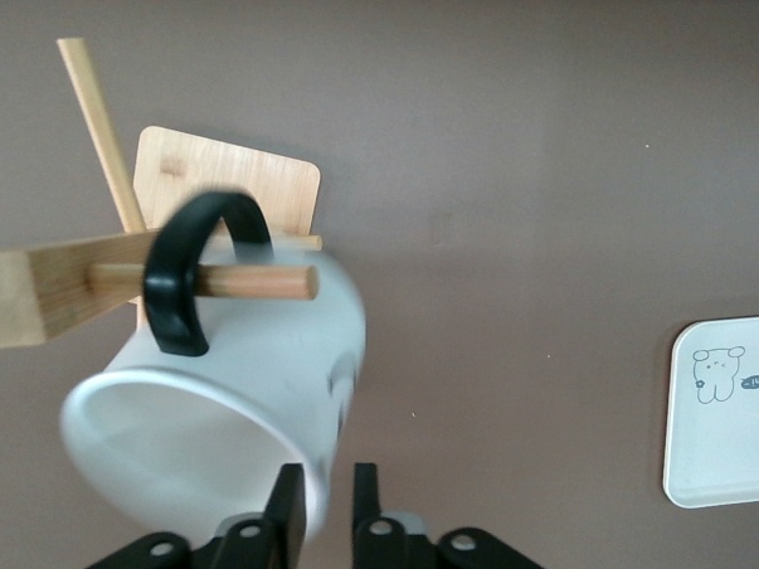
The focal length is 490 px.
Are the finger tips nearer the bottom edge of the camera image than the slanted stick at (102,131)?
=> Yes.
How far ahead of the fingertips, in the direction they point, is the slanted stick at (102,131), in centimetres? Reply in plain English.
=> To be level with the slanted stick at (102,131), the gripper must still advance 5.8 centimetres.
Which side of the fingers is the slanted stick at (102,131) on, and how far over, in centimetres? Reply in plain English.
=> The side-to-side move that centers the gripper on the slanted stick at (102,131) is 10.2 centimetres left.
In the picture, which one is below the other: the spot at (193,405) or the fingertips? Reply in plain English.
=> The fingertips appear below the spot at (193,405) in the picture.
